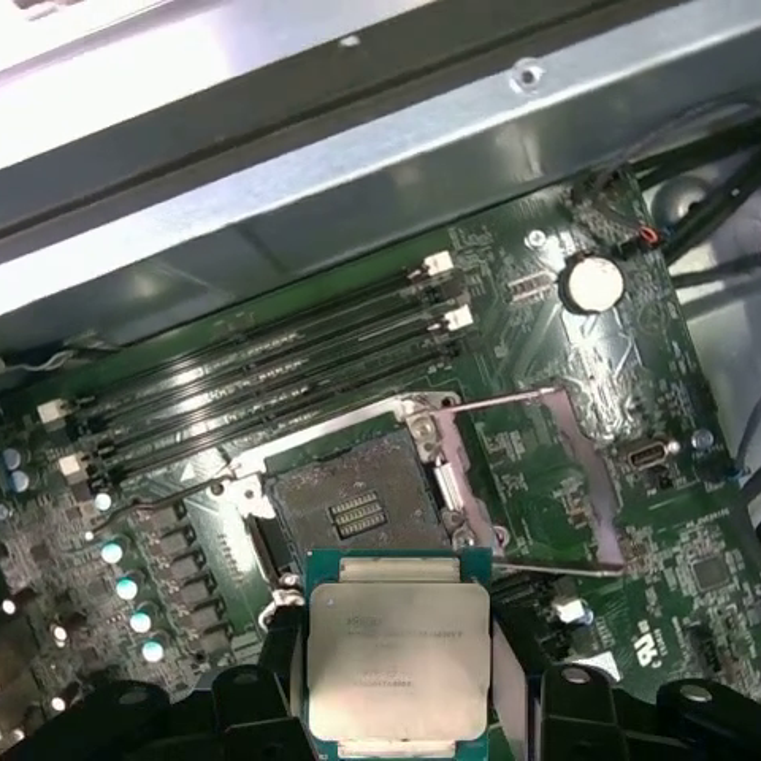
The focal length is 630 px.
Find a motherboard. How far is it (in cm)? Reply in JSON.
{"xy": [487, 381], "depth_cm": 24.1}
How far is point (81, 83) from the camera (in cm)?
25.6
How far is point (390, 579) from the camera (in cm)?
15.2
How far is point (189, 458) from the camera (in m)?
0.242
